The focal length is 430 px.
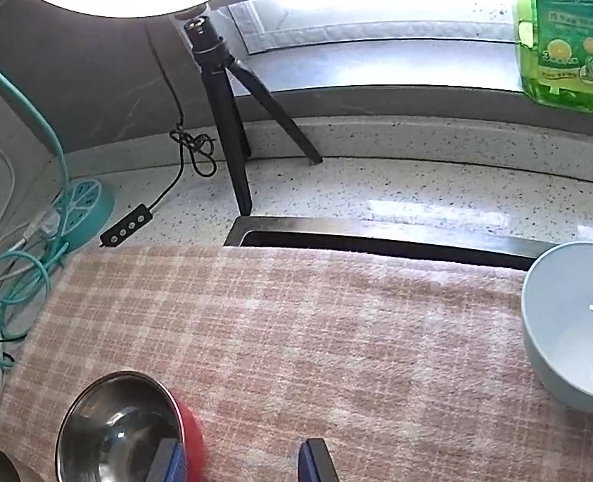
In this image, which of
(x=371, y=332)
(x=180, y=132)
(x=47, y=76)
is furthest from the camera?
(x=47, y=76)

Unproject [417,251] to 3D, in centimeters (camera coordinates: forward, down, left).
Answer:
(37.4, 0.6, -10.6)

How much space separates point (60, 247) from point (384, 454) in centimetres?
47.9

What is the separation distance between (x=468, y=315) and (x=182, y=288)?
0.246 meters

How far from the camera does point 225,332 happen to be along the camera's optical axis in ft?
1.108

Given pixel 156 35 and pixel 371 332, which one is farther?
pixel 156 35

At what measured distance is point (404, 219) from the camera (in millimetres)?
407

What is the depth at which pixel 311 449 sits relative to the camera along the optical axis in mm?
104

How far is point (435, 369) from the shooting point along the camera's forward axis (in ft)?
0.887

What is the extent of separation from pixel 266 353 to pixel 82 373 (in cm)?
18.4

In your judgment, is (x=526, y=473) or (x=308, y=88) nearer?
(x=526, y=473)

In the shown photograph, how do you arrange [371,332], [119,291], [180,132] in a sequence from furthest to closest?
1. [180,132]
2. [119,291]
3. [371,332]

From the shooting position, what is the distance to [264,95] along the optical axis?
0.413 metres

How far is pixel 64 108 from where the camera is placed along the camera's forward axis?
55.7 centimetres

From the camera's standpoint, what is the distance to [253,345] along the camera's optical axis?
32.2 centimetres

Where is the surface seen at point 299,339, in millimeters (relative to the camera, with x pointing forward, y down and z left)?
(315, 72, -2)

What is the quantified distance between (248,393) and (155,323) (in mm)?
120

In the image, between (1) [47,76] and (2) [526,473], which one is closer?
(2) [526,473]

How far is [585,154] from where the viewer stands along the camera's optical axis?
358 mm

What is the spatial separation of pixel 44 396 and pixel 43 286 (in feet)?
0.689

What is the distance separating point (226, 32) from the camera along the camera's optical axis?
49.5cm

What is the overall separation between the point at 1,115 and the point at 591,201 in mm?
786

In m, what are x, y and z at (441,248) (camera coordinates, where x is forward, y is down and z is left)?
(0.371, 0.003, -0.128)
